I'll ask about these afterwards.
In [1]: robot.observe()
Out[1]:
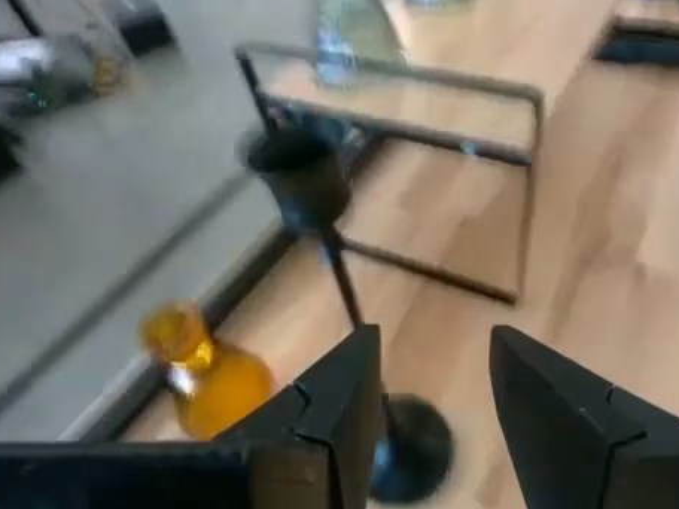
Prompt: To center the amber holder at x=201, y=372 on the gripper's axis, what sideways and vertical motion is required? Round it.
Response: Just 0.13 metres to the left and 0.12 metres down.

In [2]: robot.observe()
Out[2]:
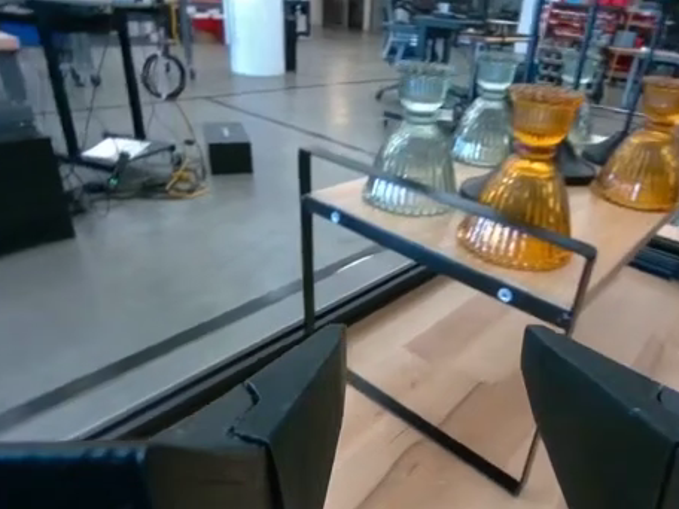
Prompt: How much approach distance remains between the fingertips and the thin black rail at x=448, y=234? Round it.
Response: Still 0.20 metres.

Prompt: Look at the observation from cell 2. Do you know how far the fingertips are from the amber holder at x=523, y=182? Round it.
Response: Around 0.19 metres, I'd say.

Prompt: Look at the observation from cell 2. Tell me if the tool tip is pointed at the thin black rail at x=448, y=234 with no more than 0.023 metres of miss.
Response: No

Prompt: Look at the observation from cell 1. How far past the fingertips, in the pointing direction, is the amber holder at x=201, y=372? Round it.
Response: 0.17 metres more.

